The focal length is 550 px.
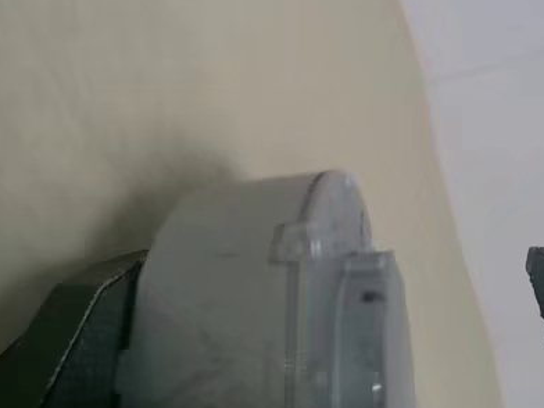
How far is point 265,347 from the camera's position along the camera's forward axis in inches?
2.87

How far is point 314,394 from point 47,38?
7.2 centimetres

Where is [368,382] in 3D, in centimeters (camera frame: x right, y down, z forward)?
(1.3, 2.4, 7.2)

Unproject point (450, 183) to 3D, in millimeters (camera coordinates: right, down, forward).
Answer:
(197, -22, 602)

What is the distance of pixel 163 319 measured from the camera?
0.262 feet

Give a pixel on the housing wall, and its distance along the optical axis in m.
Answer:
[201, 340], 0.076 m

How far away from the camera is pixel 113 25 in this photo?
0.359 ft

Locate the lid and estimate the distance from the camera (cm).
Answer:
(375, 326), 7.8 cm

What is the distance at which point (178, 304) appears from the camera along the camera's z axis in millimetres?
80

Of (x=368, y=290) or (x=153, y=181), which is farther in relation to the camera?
(x=153, y=181)

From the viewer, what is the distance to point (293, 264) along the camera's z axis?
78 millimetres

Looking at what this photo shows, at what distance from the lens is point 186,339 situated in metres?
0.077

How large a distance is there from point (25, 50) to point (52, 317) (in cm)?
4.5

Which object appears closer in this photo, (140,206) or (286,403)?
(286,403)

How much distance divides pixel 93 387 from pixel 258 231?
0.104ft

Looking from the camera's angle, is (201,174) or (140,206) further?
(201,174)

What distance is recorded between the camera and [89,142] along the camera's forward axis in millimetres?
99

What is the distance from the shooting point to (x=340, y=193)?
104mm

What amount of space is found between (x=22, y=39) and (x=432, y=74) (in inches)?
20.38
